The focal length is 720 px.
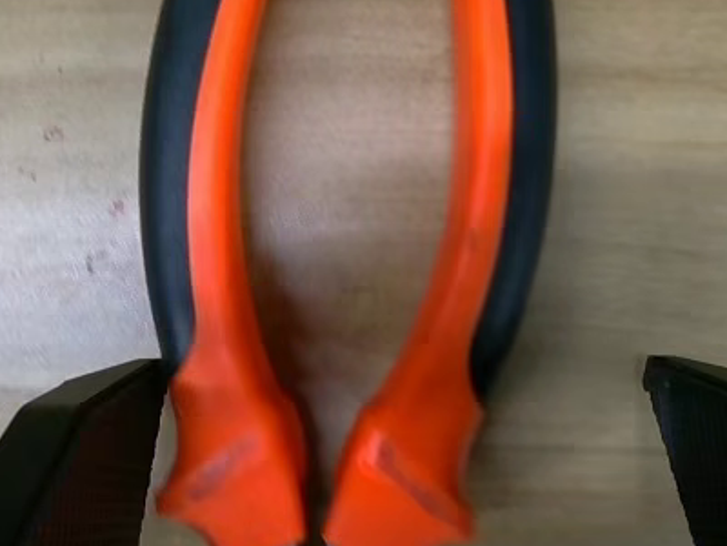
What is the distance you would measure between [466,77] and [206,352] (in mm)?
49

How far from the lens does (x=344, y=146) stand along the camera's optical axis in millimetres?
104

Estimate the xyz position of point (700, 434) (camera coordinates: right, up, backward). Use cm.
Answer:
(4.1, -2.0, -8.7)

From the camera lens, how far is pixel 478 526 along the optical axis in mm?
106

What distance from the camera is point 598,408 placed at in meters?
0.107

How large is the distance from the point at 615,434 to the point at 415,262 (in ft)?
0.129

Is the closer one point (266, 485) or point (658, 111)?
point (266, 485)

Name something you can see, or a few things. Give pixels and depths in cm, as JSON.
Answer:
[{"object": "small orange-and-black-handled steel pliers", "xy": [237, 324], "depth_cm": 9.0}]

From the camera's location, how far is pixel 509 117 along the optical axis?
0.301 feet

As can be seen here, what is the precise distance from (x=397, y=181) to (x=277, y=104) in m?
0.020

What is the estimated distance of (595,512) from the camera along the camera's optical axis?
0.350 feet

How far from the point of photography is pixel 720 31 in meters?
0.110

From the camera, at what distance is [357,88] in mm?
104

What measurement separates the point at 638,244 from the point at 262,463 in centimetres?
6.3

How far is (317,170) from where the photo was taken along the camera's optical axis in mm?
104

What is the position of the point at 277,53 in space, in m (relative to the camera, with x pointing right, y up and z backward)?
(-0.012, 0.031, -0.104)
